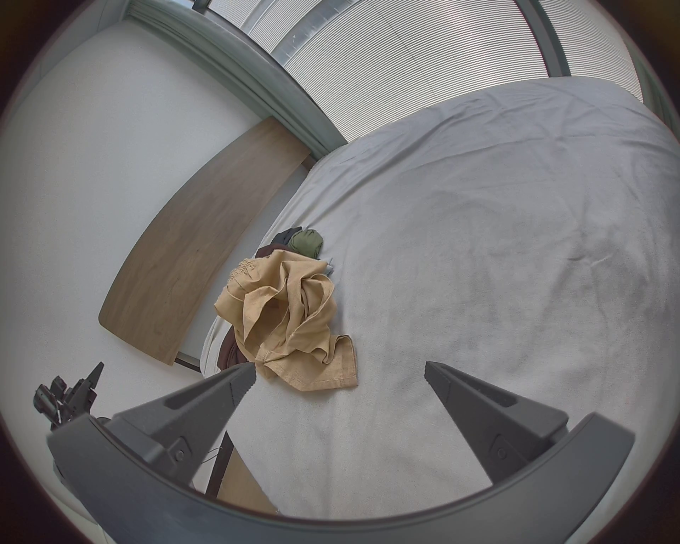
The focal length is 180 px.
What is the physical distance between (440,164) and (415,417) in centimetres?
47.2

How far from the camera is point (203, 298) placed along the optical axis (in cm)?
70.7

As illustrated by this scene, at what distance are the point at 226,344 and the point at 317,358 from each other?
324 millimetres

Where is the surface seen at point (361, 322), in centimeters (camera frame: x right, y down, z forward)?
(3.4, 7.7, 27.6)

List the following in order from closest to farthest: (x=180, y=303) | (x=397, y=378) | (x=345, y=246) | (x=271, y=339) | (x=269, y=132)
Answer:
(x=397, y=378)
(x=271, y=339)
(x=345, y=246)
(x=180, y=303)
(x=269, y=132)

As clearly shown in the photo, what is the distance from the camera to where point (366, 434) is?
0.174 meters

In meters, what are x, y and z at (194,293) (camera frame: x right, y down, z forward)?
(-0.639, 0.093, 0.681)

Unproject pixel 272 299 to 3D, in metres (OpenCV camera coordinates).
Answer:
(-0.130, 0.054, 0.346)

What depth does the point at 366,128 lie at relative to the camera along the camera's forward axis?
96.2cm

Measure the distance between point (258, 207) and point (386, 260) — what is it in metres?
0.864

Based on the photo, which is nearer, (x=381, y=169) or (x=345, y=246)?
(x=345, y=246)

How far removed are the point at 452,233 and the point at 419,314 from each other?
13.4 centimetres

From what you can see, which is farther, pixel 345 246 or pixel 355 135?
pixel 355 135

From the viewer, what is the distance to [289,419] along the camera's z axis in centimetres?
24.6

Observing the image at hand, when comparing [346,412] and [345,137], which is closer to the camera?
[346,412]

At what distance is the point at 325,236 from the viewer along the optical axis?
49.7 centimetres

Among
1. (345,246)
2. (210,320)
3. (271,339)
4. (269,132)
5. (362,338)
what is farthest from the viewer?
(269,132)

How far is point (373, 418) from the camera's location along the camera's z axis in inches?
7.20

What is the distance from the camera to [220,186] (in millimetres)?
778

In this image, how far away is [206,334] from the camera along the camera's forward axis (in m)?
0.718

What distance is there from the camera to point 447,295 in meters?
0.212

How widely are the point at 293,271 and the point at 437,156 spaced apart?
1.428ft

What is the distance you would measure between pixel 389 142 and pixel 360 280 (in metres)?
0.626
